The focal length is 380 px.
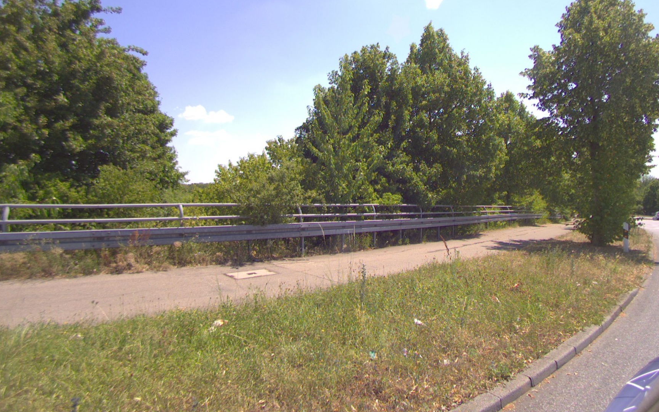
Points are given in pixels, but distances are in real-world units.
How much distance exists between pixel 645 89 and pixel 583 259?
268 inches

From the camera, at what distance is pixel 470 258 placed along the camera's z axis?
7.69 meters

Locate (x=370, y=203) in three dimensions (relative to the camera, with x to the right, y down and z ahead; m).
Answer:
(1.17, -0.08, 10.63)

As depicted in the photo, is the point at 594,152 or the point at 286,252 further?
the point at 594,152

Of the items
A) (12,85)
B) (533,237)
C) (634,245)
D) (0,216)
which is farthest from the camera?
(533,237)

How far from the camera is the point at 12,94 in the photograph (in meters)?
7.58

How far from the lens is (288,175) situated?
29.4 ft

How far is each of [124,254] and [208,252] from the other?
1621mm

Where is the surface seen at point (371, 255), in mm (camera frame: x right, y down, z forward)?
(980, 1086, 8696)

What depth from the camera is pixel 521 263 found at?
25.8 feet

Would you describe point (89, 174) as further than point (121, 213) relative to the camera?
Yes

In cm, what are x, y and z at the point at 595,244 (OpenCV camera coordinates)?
(838, 118, 1176)

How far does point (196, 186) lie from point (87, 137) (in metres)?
2.74

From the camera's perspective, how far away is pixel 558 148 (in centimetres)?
1287

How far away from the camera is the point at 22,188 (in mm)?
7772

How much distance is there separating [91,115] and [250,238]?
5.21 meters

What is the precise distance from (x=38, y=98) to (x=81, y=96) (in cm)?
112

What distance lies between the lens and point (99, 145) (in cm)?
861

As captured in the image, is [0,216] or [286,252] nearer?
[0,216]

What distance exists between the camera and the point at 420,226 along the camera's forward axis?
12.6m

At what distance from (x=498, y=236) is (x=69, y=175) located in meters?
13.7

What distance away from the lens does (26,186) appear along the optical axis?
25.6 ft

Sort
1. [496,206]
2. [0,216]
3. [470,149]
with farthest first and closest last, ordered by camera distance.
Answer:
[496,206]
[470,149]
[0,216]
